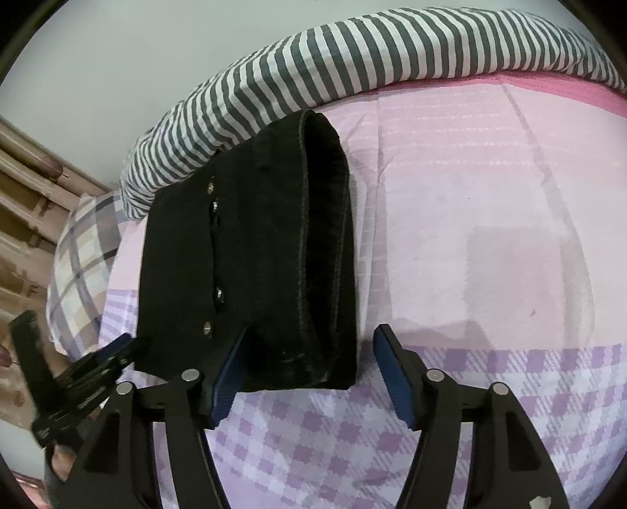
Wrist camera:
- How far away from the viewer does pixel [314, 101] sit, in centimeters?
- 21.7 centimeters.
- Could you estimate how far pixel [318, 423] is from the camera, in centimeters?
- 12.6 centimeters.
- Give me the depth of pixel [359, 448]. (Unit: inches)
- 4.3 inches.
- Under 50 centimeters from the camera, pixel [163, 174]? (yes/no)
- Yes.
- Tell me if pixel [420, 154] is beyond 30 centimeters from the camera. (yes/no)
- No.
